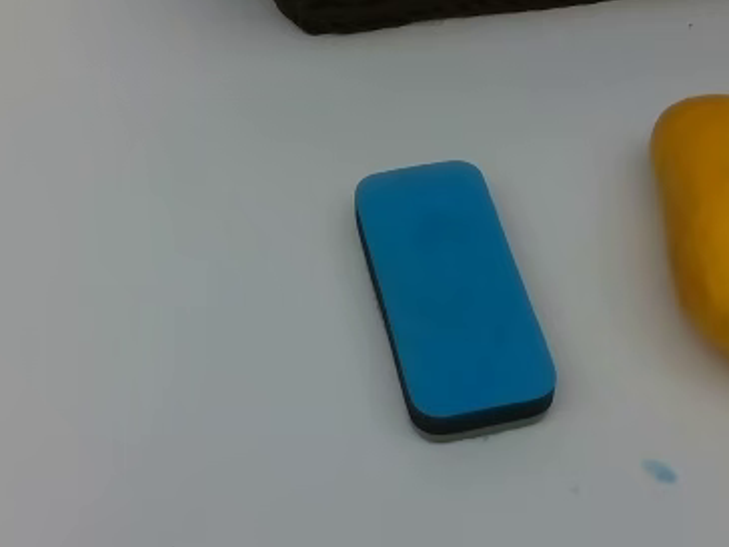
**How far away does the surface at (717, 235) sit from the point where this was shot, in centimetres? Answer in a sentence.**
The depth is 39.7 centimeters.

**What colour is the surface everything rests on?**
The surface is white.

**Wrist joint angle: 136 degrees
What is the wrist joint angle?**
136 degrees

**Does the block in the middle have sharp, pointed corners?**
No, its corners are rounded.

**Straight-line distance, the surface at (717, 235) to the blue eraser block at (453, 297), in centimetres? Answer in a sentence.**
The distance is about 8.8 centimeters.

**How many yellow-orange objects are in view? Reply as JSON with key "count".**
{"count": 1}

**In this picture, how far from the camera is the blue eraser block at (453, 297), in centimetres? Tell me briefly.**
Looks like 41.8 centimeters.

